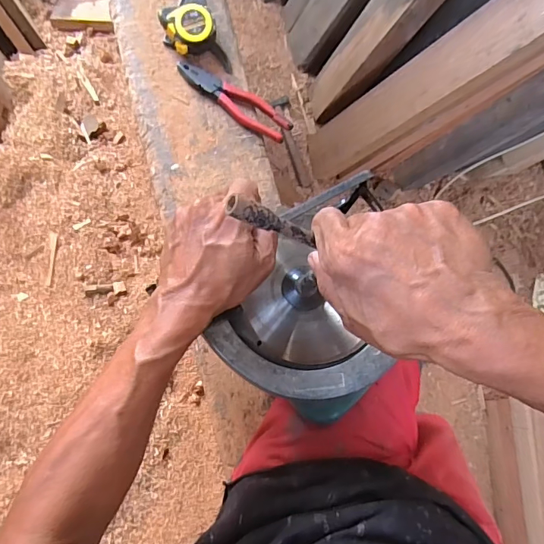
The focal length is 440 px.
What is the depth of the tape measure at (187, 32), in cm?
65.5
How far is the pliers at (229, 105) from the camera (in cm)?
65.8
